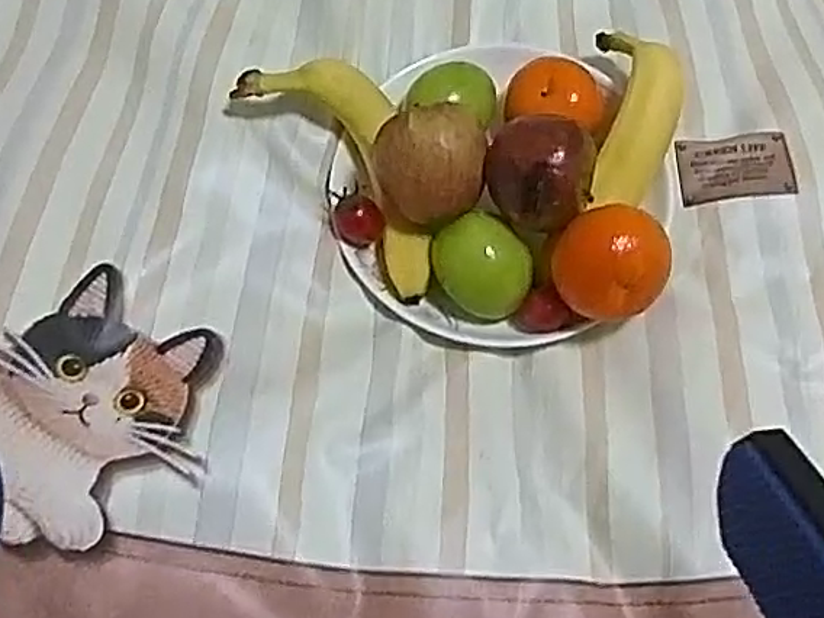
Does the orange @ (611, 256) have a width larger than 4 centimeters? Yes
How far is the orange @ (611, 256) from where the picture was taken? Its depth is about 43.0 centimeters.
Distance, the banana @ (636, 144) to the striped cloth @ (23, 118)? They're about 36.6 centimeters apart.
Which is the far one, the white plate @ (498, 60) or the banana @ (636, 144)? That would be the white plate.
